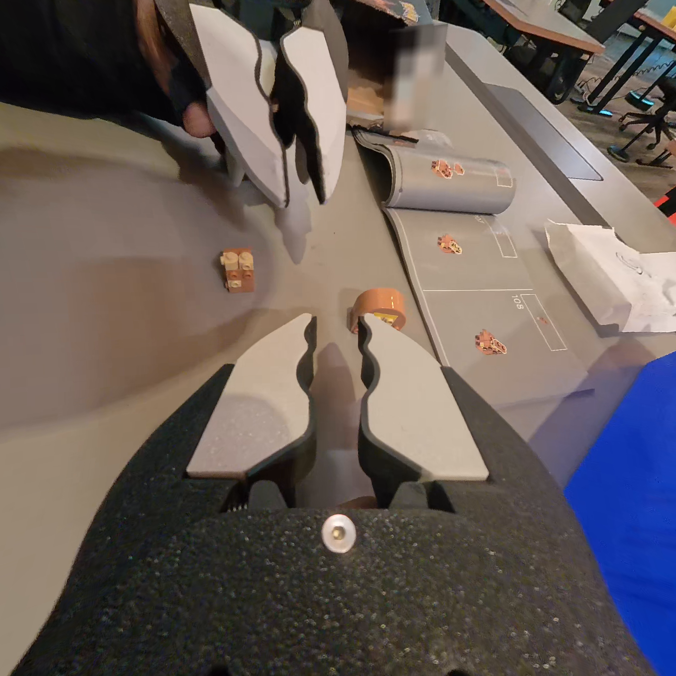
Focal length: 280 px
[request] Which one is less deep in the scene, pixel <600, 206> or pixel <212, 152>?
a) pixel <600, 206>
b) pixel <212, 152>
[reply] b
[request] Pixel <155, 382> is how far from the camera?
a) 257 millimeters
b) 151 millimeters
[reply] b
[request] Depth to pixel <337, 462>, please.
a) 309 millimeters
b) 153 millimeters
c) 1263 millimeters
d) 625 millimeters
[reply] b
